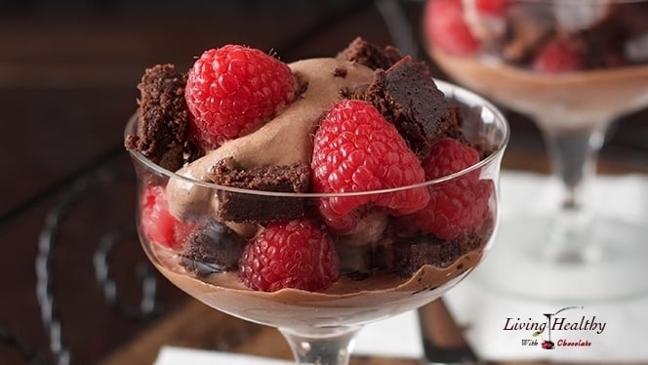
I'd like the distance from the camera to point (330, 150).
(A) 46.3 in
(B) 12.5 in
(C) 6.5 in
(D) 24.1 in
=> (B) 12.5 in
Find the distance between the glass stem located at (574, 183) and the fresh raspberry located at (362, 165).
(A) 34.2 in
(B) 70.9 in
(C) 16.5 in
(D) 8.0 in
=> (D) 8.0 in
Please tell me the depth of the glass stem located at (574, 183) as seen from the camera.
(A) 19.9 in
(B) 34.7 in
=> (A) 19.9 in
